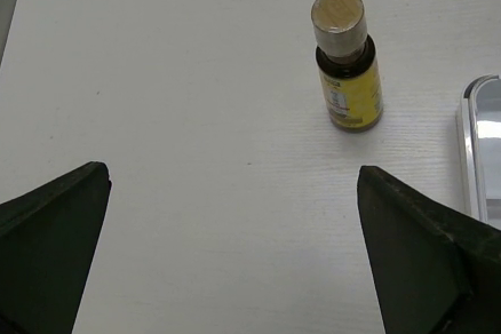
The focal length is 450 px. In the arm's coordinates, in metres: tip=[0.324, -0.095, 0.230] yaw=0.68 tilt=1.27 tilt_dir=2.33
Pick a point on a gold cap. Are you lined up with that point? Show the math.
Gold cap: at (339, 18)
Where the gripper would land, going straight down: (310, 246)
Error right in the picture ≈ 0.037 m
Error up in the picture ≈ 0.099 m
Picture right, in the arm's axes = (cos(yaw), sin(yaw)) = (cos(0.68), sin(0.68)) = (0.778, 0.629)
Picture up, in the arm's axes = (-sin(yaw), cos(yaw)) = (-0.629, 0.778)
Move = error right × picture right + error up × picture up = 0.037 × (0.778, 0.629) + 0.099 × (-0.629, 0.778) = (-0.033, 0.100) m
Target = tip + move = (0.324, -0.095) + (-0.033, 0.100) = (0.291, 0.005) m
Length of the move = √((-0.033)² + 0.100²) = 0.105 m
Lined up (within 0.02 m)? 0.105 ≥ 0.02, so no
